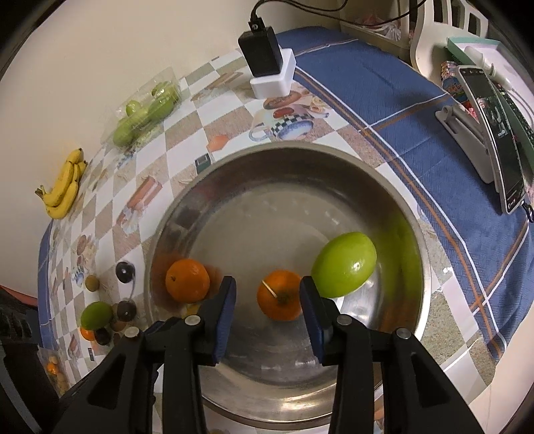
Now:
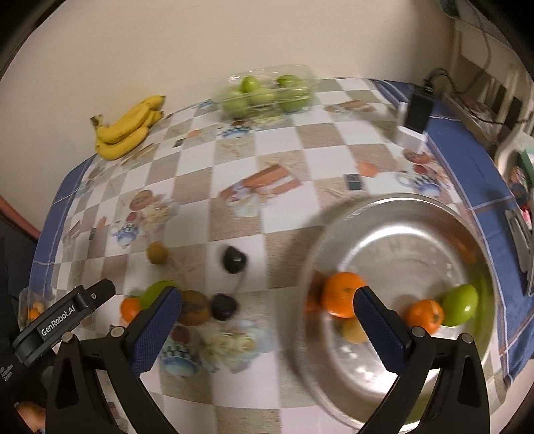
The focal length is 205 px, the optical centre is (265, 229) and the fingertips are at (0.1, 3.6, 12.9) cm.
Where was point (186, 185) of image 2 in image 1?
[100, 221]
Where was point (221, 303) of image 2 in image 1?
[121, 308]
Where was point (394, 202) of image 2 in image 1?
[222, 167]
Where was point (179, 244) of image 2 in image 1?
[103, 271]
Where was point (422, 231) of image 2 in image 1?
[277, 183]
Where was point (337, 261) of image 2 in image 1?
[182, 249]
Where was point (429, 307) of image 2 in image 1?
[269, 279]
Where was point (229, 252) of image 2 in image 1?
[118, 267]
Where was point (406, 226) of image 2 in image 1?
[253, 185]
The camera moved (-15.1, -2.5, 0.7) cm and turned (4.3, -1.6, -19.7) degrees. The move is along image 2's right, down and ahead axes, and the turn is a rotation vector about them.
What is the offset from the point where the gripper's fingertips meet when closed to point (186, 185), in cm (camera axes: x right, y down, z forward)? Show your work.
In image 1: (100, 221)
Lens distortion: too large to triangulate
Depth by eye ~ 28.5 cm
Right of the camera ~ -11.9 cm
Down from the camera ~ -6.7 cm
From the fingertips = (right, down, depth) - fingertips = (-11.9, -6.7, 28.5) - (0.1, 3.6, 12.9) = (-12.0, -10.3, 15.6) cm
Would the fingertips close on that exact spot? no
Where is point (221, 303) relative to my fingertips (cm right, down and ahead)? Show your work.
In image 1: (121, 308)
Lens distortion: too large to triangulate
Depth by eye ~ 18.2 cm
Right of the camera ~ -4.2 cm
Down from the camera ~ 6.9 cm
From the fingertips = (right, down, depth) - fingertips = (-4.2, 6.9, 18.2) - (0.1, 3.6, 12.9) = (-4.3, 3.3, 5.3) cm
Would the fingertips close on that exact spot? no
